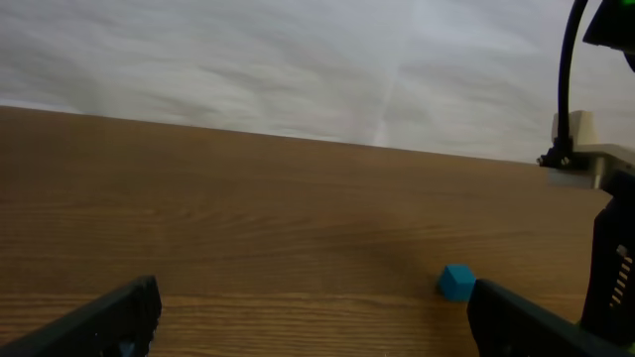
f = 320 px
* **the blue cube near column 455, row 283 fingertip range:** 0.288 m
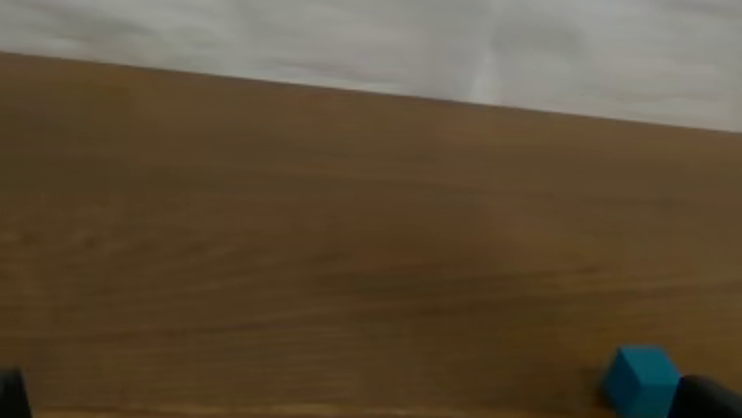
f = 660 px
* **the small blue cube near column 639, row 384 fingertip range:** 0.288 m
